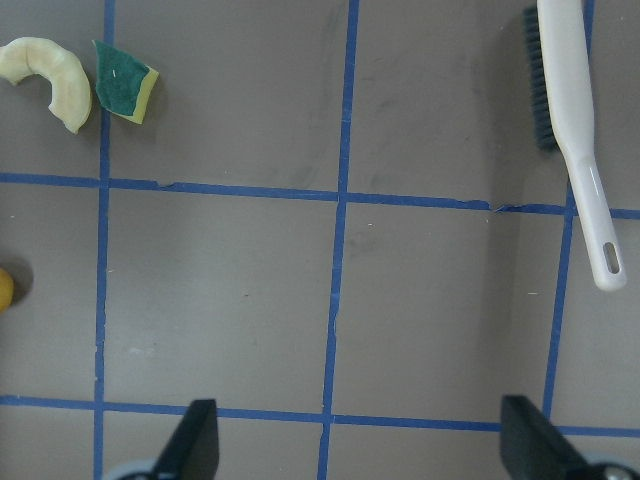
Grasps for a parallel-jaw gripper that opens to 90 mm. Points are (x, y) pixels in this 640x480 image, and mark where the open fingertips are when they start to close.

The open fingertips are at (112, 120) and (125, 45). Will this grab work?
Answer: Yes

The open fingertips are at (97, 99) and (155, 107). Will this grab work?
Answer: Yes

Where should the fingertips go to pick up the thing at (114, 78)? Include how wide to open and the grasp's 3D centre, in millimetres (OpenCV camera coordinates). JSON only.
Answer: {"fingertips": [[104, 119], [139, 49]], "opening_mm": 78, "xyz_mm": [-204, -153, 462]}

